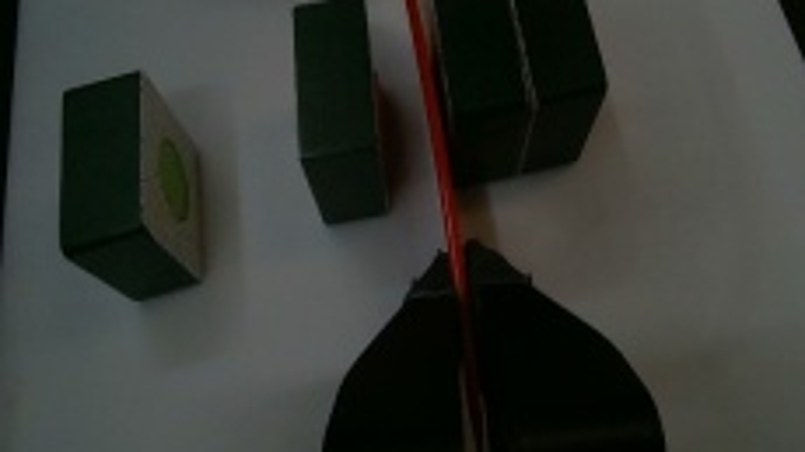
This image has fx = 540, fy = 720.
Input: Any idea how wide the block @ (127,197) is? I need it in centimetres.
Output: 3.8
